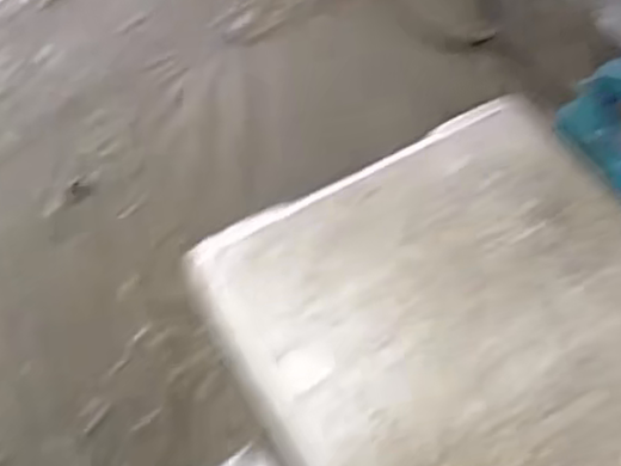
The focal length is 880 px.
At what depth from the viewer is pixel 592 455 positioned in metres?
0.510

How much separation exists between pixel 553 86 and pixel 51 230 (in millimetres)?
446

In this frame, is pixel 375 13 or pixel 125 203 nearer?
pixel 125 203

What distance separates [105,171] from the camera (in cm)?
75.7

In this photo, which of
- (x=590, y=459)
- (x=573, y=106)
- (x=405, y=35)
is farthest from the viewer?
(x=405, y=35)

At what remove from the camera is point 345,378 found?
0.549 m

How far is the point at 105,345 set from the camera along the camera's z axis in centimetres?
65.7

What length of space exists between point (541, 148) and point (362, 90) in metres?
0.193

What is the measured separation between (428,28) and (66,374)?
457mm

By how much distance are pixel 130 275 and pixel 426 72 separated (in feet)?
1.047

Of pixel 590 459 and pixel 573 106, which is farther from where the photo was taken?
pixel 573 106

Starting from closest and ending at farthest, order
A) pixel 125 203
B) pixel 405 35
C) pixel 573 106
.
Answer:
pixel 573 106 < pixel 125 203 < pixel 405 35

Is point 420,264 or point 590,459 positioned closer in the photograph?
point 590,459

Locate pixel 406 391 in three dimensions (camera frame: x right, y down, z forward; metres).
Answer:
(0.059, 0.096, 0.544)

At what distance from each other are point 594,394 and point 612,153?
0.201 m

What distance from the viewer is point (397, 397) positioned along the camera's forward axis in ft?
1.785

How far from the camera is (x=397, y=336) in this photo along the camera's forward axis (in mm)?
558

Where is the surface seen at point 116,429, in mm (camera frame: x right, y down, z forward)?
(-132, 133, 617)

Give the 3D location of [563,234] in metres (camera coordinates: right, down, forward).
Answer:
(0.173, 0.001, 0.599)

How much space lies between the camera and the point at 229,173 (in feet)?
2.427

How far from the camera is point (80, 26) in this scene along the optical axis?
0.896 m

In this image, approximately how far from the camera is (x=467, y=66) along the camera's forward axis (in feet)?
2.601

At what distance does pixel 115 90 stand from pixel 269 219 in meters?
0.273
